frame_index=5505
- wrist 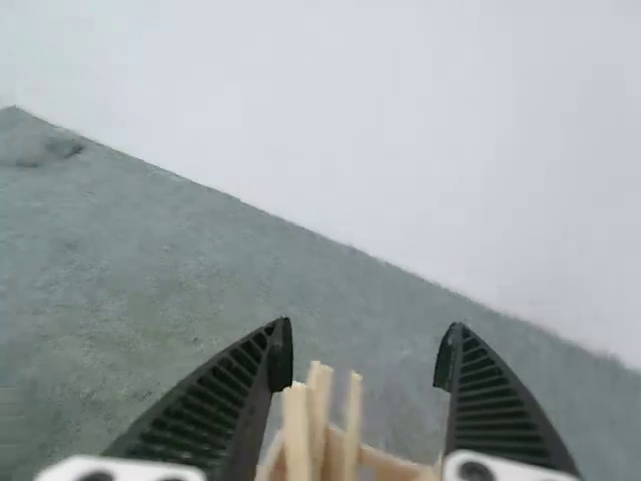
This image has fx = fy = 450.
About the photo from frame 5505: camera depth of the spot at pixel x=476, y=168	49.5 centimeters
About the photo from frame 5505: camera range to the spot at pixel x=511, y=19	41.7 centimeters
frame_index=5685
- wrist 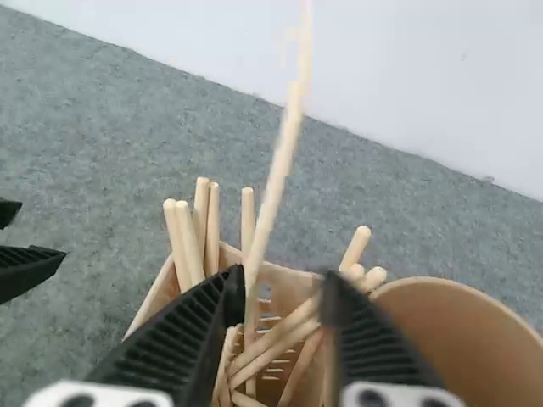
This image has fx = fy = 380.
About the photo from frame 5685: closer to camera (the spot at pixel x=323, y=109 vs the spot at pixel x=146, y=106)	The spot at pixel x=146, y=106
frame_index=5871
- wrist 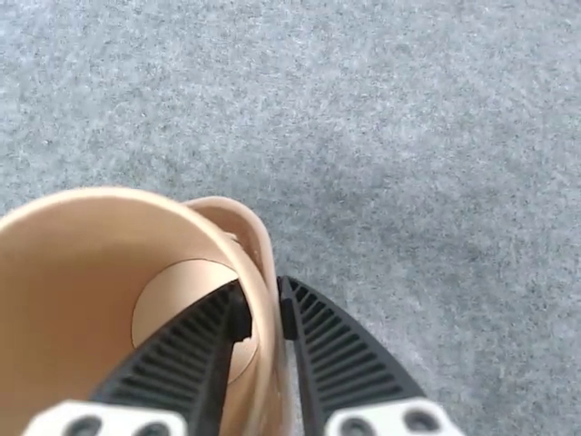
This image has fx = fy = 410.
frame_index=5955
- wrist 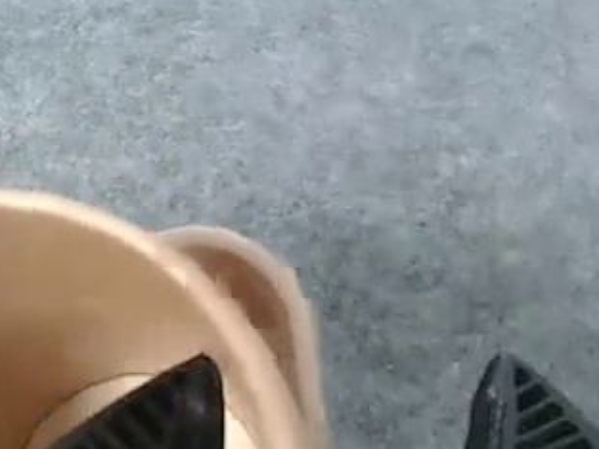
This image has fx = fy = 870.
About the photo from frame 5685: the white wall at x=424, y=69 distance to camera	43.9 centimeters
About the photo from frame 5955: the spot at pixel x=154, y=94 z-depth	33.1 centimeters
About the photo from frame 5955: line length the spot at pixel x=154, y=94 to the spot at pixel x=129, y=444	24.0 centimeters
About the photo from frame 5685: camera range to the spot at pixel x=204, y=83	49.4 centimeters
